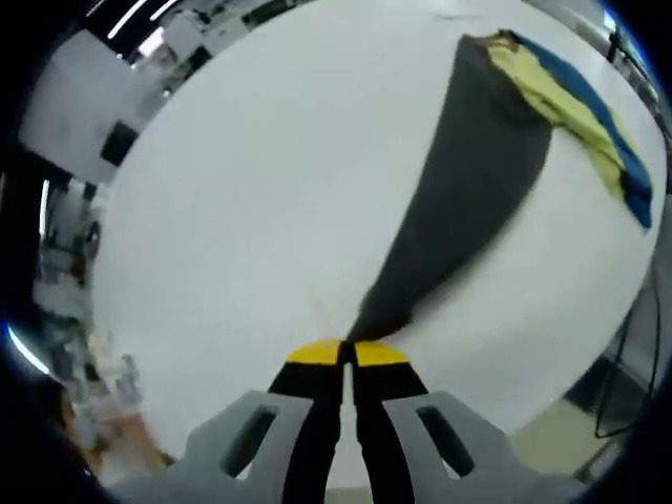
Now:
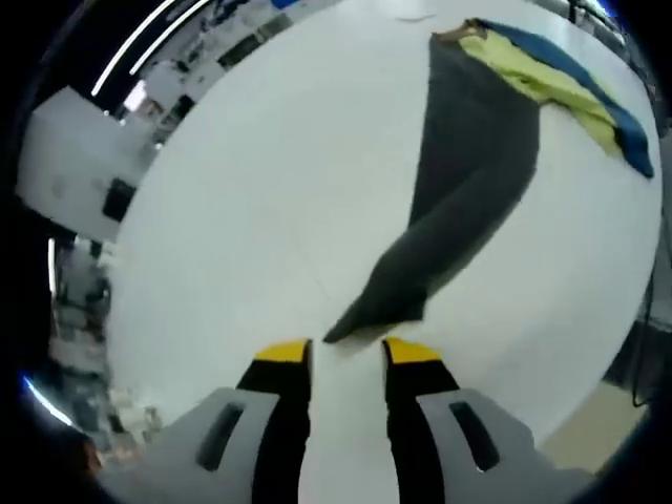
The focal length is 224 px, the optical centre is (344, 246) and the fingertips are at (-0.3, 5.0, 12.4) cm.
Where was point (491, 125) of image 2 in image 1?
[502, 137]
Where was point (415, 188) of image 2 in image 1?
[417, 187]
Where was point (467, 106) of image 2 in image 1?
[482, 113]
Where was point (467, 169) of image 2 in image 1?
[471, 175]
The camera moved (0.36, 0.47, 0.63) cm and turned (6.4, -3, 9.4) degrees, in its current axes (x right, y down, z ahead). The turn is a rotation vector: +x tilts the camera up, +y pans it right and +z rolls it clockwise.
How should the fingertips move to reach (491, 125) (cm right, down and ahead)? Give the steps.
Match in image 1: (502, 137)
Lens distortion: too large to triangulate
Estimated depth ≈ 16.3 cm
Right of the camera ≈ 14.7 cm
Down from the camera ≈ -12.1 cm
Offset = (right, down, depth) - fingertips = (14.7, -12.1, 16.3) - (-0.3, 5.0, 12.4) = (15.0, -17.1, 3.9) cm
Between the fingers? no
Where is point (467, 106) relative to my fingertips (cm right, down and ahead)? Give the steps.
Match in image 1: (482, 113)
Lens distortion: too large to triangulate
Estimated depth ≈ 17.8 cm
Right of the camera ≈ 13.2 cm
Down from the camera ≈ -15.0 cm
Offset = (right, down, depth) - fingertips = (13.2, -15.0, 17.8) - (-0.3, 5.0, 12.4) = (13.5, -20.0, 5.4) cm
Between the fingers? no
